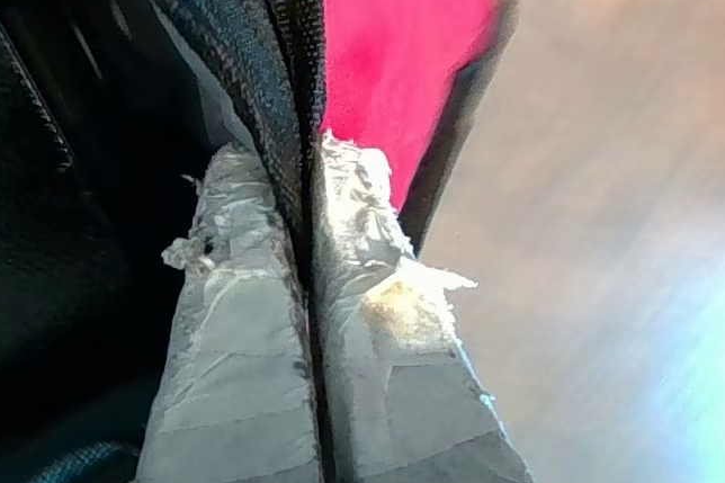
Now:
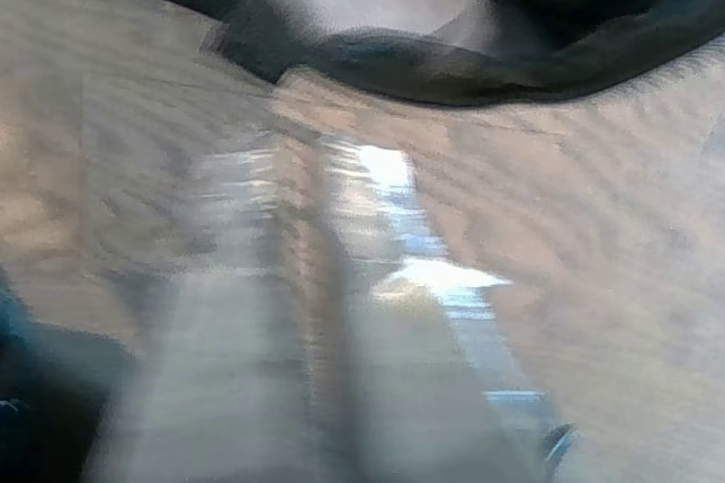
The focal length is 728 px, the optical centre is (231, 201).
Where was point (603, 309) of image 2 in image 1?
out of view
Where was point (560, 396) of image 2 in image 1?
out of view
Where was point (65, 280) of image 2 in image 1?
out of view
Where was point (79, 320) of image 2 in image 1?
out of view
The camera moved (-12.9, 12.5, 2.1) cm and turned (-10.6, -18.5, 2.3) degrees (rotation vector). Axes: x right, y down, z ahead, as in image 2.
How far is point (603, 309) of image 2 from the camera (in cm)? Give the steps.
In image 1: out of view, so can't triangulate
Depth: about 39.5 cm
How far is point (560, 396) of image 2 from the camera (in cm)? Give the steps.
In image 1: out of view, so can't triangulate
Depth: about 43.2 cm
